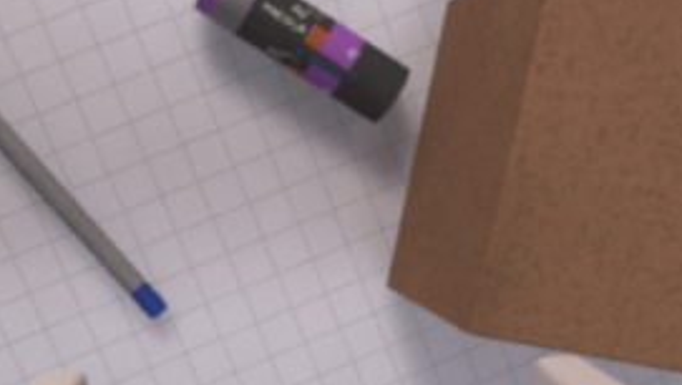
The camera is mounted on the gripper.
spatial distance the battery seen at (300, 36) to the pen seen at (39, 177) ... 9.5 cm
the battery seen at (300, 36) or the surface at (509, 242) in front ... The surface at (509, 242)
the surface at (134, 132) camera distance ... 21.8 cm
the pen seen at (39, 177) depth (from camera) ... 20.4 cm
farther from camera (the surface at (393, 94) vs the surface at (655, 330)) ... The surface at (393, 94)
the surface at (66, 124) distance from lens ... 21.3 cm
